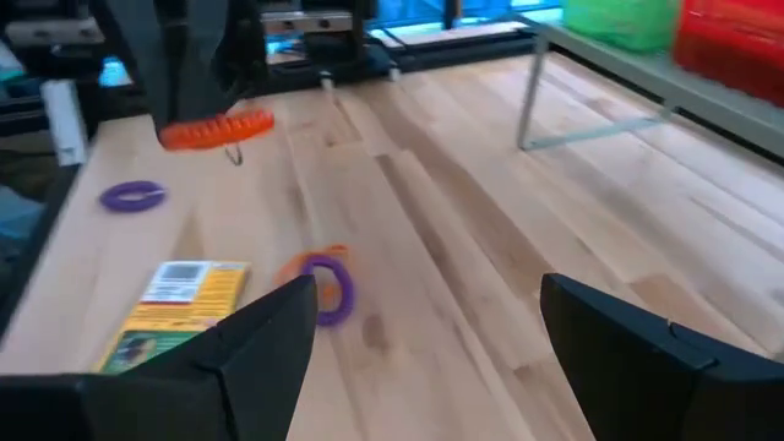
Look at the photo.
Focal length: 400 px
Prompt: Sliding the purple coil at (331, 317) away from the orange coil at (208, 134)? Push it right or left, as the camera sees it?
Response: right

Prompt: If the photo were a map with north at the top, would the purple coil at (331, 317) be north of the orange coil at (208, 134)?
Response: no

Prompt: In this photo, which way should my eyes move to go from the purple coil at (331, 317) to the orange coil at (208, 134), left or right?
Response: left

Prompt: With only the camera's flash lighting them and equally reflective surfaces, which should I tell someone will look dimmer, the orange coil at (208, 134) or the purple coil at (331, 317)?
Response: the purple coil

